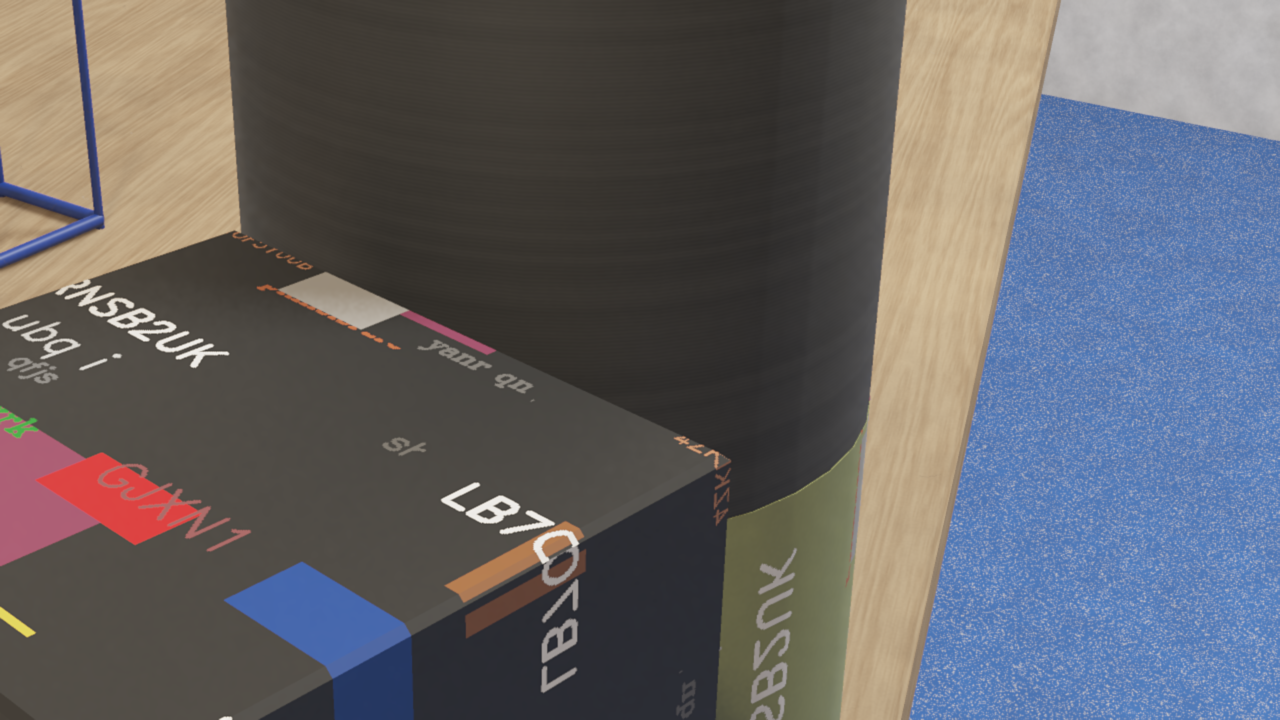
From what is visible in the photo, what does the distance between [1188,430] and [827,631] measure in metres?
2.139

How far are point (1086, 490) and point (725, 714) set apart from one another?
1988 mm

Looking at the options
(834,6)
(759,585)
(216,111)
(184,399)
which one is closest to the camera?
(184,399)

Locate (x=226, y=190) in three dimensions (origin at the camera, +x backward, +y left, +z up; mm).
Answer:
(-747, 159, 65)

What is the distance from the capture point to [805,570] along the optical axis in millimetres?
262

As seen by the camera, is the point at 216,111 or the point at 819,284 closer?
the point at 819,284

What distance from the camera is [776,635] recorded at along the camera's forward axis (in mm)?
262

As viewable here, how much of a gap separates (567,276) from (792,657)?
7.2 centimetres

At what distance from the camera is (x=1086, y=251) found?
9.155 feet

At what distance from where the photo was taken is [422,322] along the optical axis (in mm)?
204

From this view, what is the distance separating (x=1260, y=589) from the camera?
201.5cm

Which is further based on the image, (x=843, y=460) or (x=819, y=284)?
(x=843, y=460)

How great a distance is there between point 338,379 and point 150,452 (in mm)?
21

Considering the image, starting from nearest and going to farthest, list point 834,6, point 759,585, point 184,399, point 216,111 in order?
point 184,399 → point 834,6 → point 759,585 → point 216,111

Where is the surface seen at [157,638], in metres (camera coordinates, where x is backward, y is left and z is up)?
(-0.152, 0.038, -0.022)

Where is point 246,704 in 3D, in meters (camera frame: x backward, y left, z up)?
(-0.145, 0.029, -0.026)

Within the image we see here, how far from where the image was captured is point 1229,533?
6.929 ft

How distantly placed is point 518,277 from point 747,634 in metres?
0.063

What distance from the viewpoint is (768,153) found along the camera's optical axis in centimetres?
22.6

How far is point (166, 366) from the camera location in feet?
0.633

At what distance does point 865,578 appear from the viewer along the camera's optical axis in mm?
518
